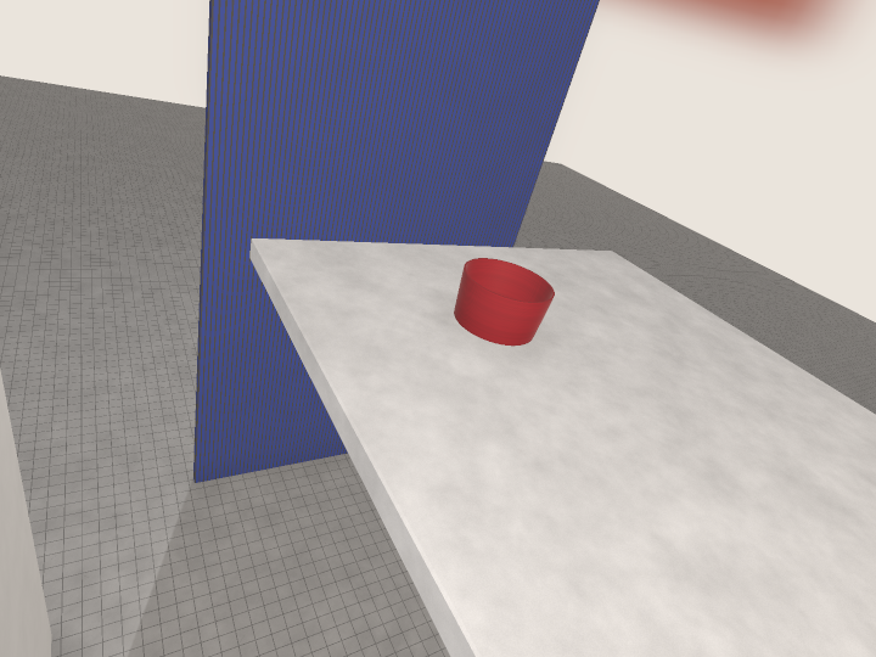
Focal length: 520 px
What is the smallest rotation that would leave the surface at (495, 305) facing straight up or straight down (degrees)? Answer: 86
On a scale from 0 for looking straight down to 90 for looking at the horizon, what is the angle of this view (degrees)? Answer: 61
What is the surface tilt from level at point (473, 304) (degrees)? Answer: 86
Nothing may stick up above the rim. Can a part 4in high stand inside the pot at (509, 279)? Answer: No.
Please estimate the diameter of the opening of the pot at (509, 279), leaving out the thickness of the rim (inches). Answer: 4
